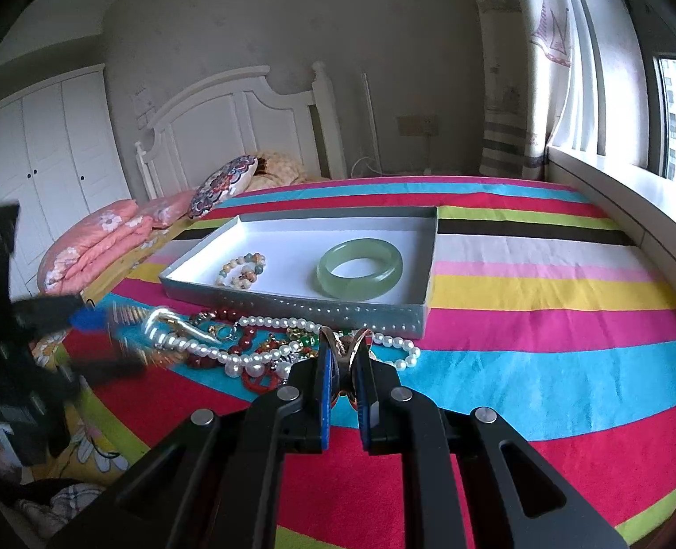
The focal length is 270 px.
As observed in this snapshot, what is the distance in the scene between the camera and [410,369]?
6.49 inches

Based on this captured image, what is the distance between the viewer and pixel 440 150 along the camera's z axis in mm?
1025

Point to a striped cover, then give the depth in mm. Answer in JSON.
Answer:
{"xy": [535, 362], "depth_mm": 141}

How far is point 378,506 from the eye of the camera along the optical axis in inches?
3.80

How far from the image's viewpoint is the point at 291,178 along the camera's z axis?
3.829 feet

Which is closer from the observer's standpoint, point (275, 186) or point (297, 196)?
point (297, 196)

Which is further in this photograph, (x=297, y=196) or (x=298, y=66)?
(x=298, y=66)

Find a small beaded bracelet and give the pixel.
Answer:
(246, 273)

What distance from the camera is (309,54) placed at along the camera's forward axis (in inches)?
36.67

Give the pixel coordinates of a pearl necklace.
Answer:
(287, 323)

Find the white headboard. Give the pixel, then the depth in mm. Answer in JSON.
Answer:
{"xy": [230, 114], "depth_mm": 1183}

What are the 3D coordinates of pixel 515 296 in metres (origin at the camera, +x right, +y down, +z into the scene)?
(0.150, 0.019, 0.196)

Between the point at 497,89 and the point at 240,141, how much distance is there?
3.987ft

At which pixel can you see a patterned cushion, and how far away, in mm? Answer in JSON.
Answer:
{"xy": [221, 190], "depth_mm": 938}

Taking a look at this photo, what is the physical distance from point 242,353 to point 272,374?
39mm

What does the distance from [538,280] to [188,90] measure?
69.16 inches

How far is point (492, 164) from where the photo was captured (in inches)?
28.78

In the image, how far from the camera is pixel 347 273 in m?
0.264

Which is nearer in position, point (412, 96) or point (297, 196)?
point (297, 196)

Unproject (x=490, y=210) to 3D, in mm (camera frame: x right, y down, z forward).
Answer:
(219, -92, 342)

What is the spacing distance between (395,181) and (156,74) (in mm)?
1869

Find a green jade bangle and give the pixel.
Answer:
(359, 268)

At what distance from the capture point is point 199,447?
55 mm
